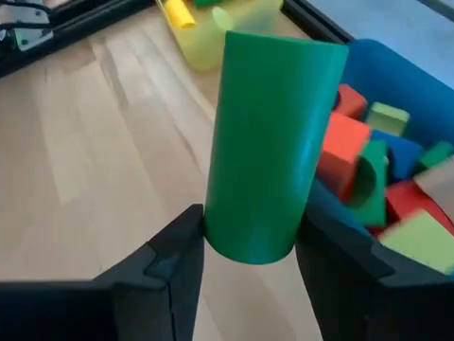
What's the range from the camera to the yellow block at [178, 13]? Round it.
The yellow block at [178, 13] sits about 15 in away.

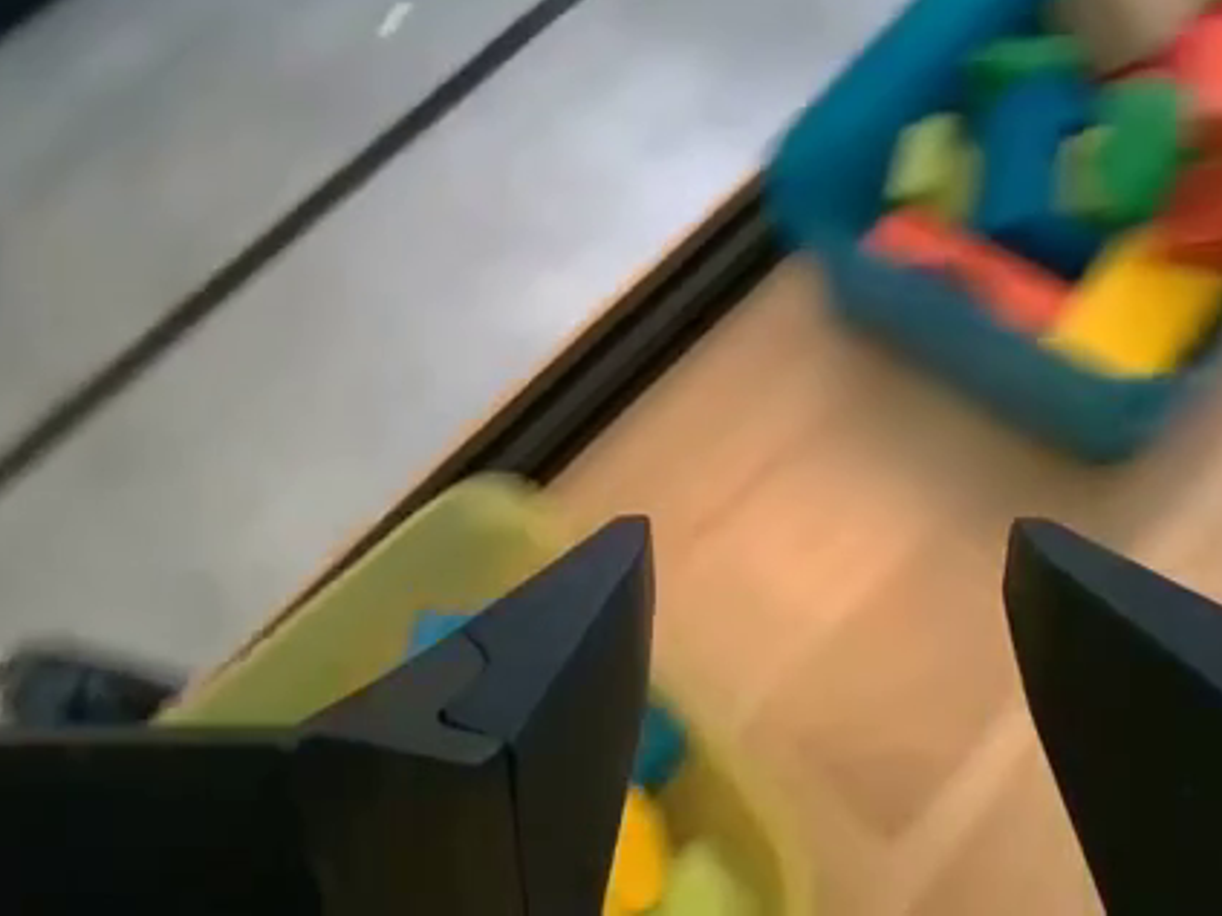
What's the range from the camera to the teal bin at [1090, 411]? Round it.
The teal bin at [1090, 411] sits about 9 in away.

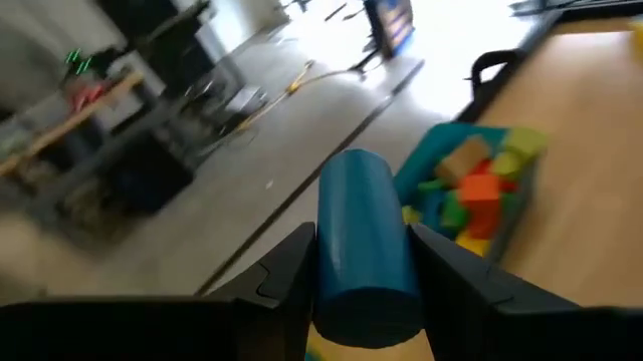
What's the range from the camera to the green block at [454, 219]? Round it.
The green block at [454, 219] sits about 13 in away.

